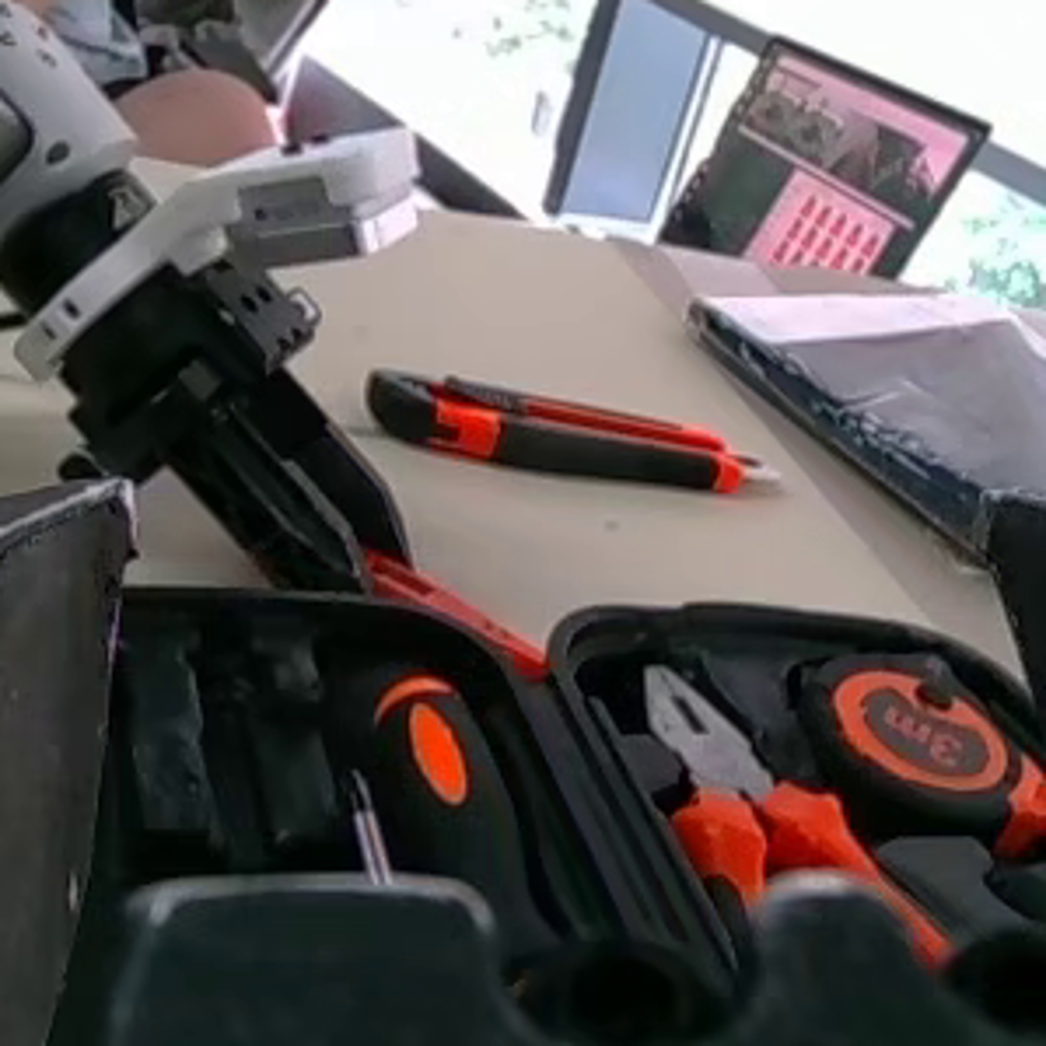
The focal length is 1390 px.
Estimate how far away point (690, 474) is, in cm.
50.9
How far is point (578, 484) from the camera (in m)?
0.500
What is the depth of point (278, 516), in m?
0.362
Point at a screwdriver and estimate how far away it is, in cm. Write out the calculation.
Position in the image: (442, 799)
Edges: (394, 840), (510, 790)
Size in pixels = √((510 - 394)² + (840 - 790)²) = 126 px
Actual size ≈ 2.7 cm
Depth = focal length × actual size / size in pixels = 1390 × 2.7 / 126 = 29.8 cm
